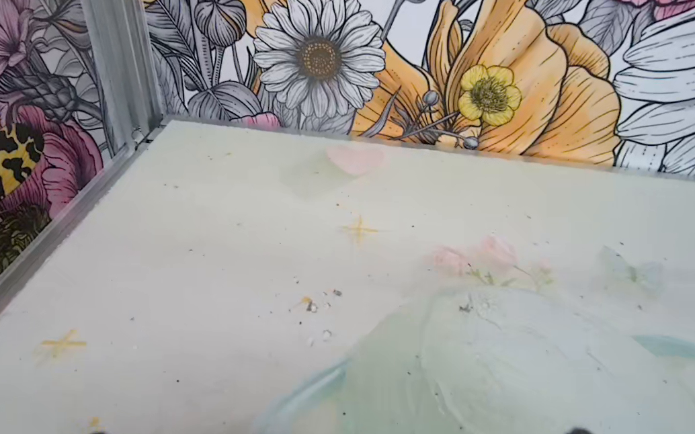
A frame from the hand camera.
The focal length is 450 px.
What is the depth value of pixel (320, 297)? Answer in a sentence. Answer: Pixel (320, 297) is at a depth of 29 centimeters.
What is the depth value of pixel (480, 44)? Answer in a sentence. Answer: Pixel (480, 44) is at a depth of 41 centimeters.
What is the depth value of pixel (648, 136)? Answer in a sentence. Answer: Pixel (648, 136) is at a depth of 44 centimeters.
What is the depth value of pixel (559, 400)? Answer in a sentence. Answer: Pixel (559, 400) is at a depth of 25 centimeters.
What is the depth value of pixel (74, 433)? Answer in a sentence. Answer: Pixel (74, 433) is at a depth of 21 centimeters.
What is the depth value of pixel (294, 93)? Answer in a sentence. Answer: Pixel (294, 93) is at a depth of 47 centimeters.
